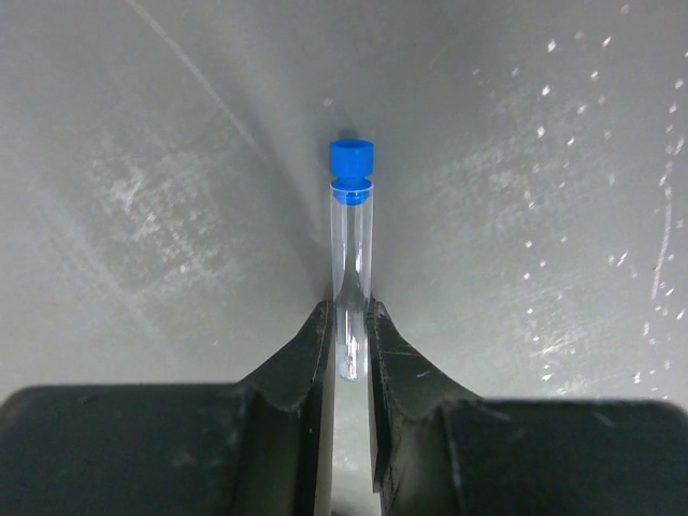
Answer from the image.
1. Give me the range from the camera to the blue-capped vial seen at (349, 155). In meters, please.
The depth is 0.118m.
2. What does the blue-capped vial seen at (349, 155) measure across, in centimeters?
Best guess: 1.3cm.
